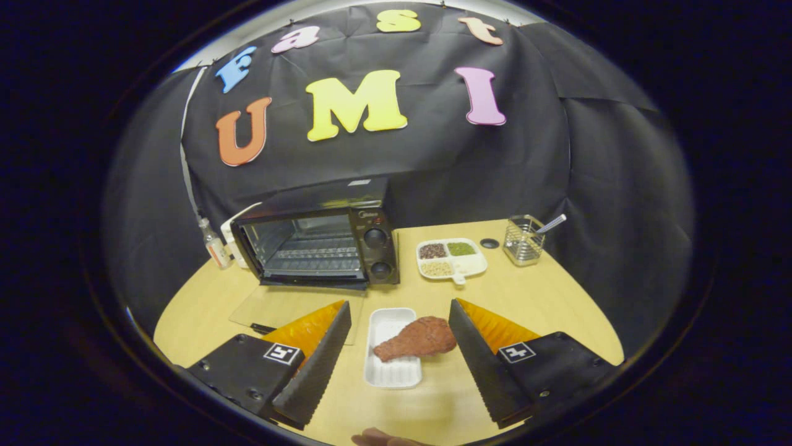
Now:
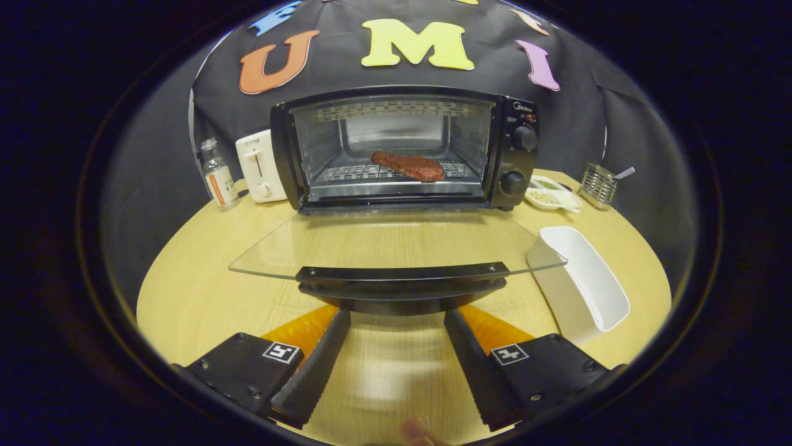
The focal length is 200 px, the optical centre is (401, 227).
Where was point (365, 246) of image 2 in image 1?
[290, 307]
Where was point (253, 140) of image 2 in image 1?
[229, 231]
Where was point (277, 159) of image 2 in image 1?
[241, 250]
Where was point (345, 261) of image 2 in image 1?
[279, 315]
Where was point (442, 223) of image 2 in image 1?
[337, 296]
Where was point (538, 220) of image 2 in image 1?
[419, 292]
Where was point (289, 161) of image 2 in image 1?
[247, 253]
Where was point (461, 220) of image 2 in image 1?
[351, 293]
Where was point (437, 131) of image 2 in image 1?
hidden
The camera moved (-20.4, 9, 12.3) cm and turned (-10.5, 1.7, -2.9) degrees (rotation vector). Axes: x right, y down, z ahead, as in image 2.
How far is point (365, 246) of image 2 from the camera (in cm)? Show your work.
In image 1: (290, 307)
Lens distortion: too large to triangulate
Depth: about 22.9 cm
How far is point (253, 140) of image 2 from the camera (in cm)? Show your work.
In image 1: (229, 231)
Lens distortion: too large to triangulate
Depth: about 23.9 cm
